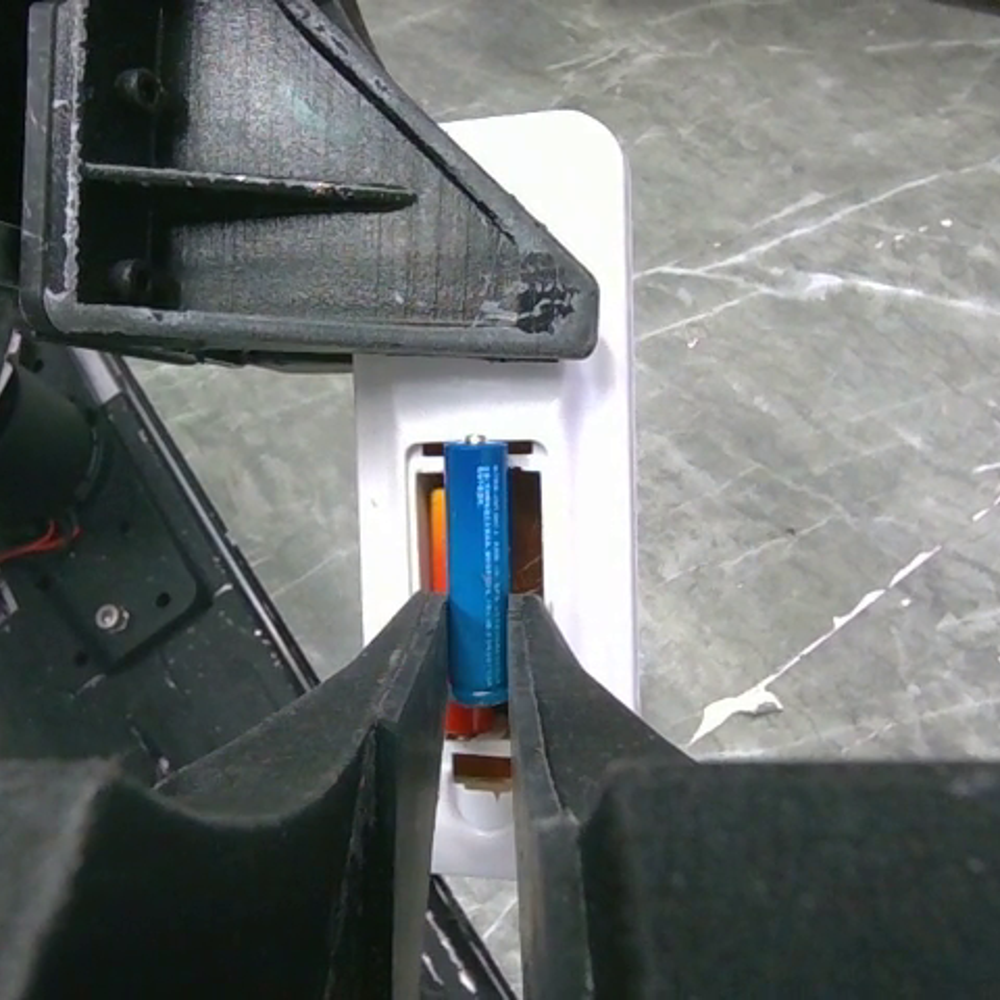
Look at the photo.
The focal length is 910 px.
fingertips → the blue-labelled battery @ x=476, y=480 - 2.2 centimetres.
